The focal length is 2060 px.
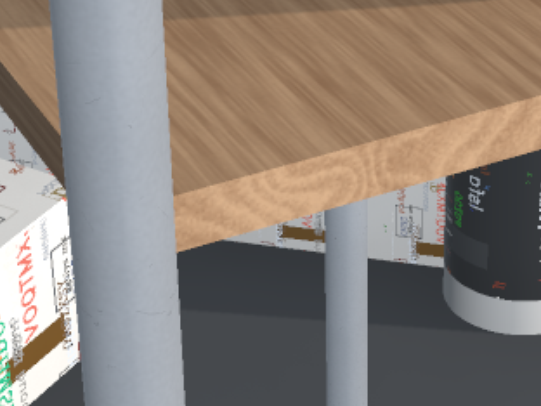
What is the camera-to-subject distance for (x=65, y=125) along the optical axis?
0.750 ft

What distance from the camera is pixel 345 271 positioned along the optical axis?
1.946 ft

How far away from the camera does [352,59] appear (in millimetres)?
268

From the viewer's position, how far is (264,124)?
0.254 metres
